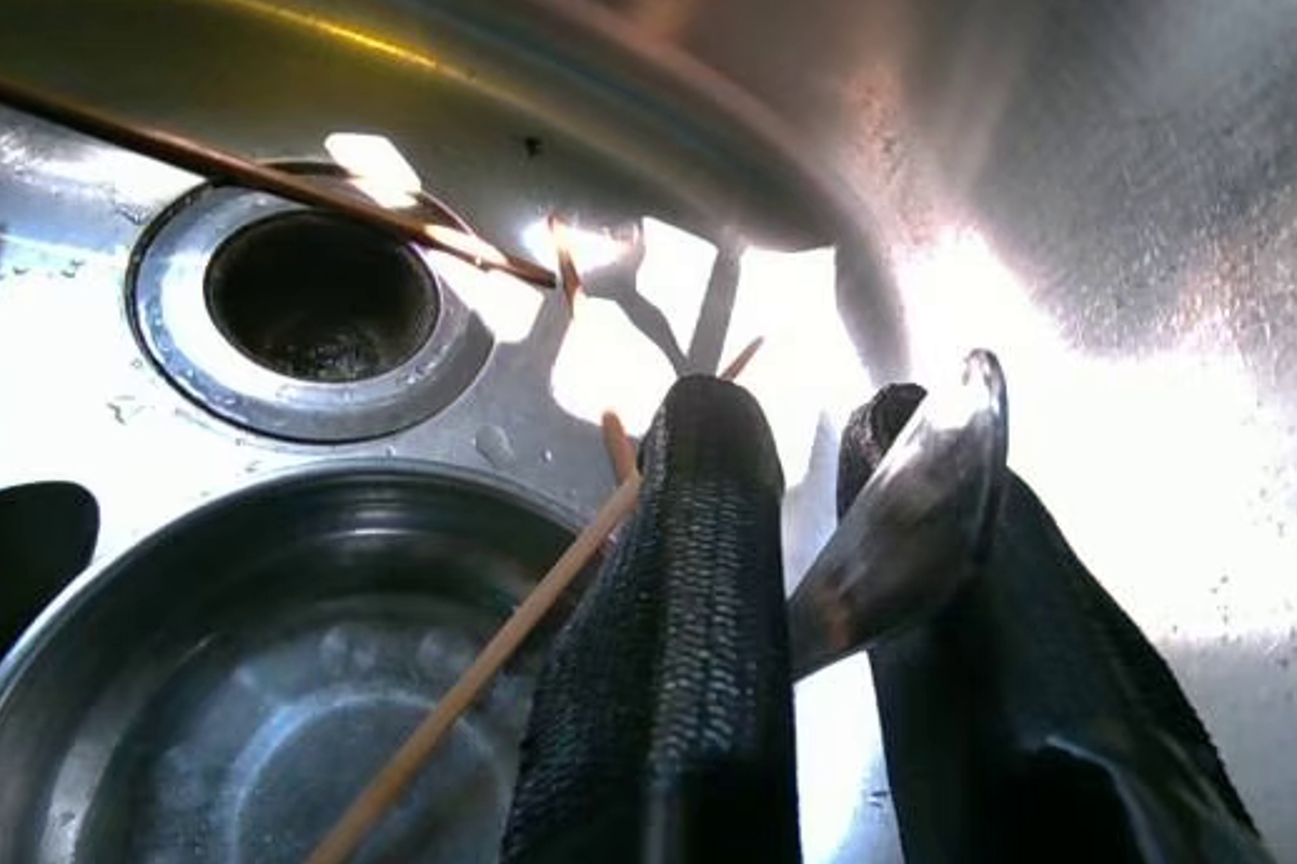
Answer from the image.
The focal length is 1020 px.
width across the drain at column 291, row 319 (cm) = 10.8
